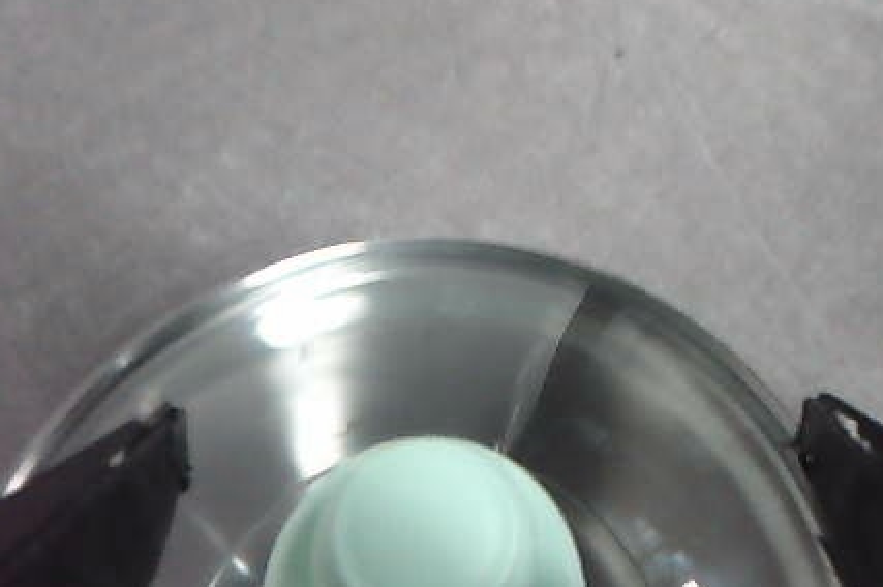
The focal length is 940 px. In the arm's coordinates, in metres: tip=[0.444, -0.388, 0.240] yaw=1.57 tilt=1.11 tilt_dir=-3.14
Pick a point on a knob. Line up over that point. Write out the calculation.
Knob: pixel (422, 577)
Where the gripper would land: (504, 499)
Error right in the image ≈ -0.012 m
Error up in the image ≈ -0.011 m
Image right, in the arm's axes = (cos(yaw), sin(yaw)) = (cos(1.57), sin(1.57)) = (0.001, 1.000)
Image up, in the arm's axes = (-sin(yaw), cos(yaw)) = (-1.000, 0.001)
Move = error right × image right + error up × image up = -0.012 × (0.001, 1.000) + (-0.011) × (-1.000, 0.001) = (0.011, -0.012) m
Target = tip + move = (0.444, -0.388) + (0.011, -0.012) = (0.455, -0.400) m
Distance to move = √(0.011² + (-0.012)²) = 0.016 m
Lined up before the move (within 0.02 m)? 0.016 < 0.02, so yes
